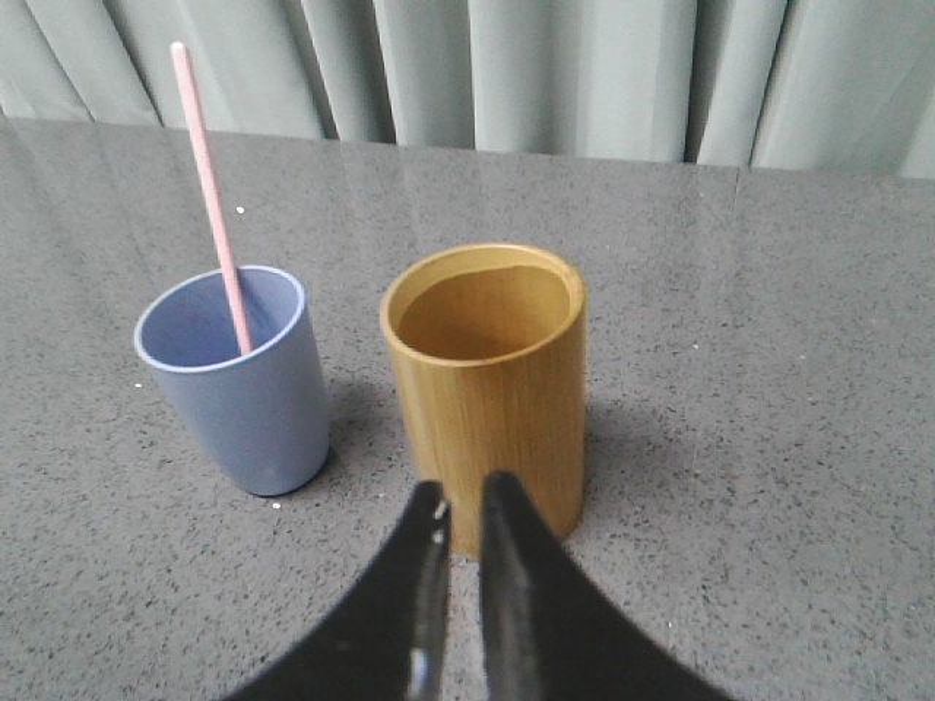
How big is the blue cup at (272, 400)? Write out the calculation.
True size ≈ 11.8 cm
Edges: (193, 278), (318, 470)
Apparent size = sqrt((318 - 193)^2 + (470 - 278)^2) = 229 px
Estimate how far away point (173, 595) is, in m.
0.344
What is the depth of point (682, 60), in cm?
56.8
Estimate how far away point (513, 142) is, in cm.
66.7
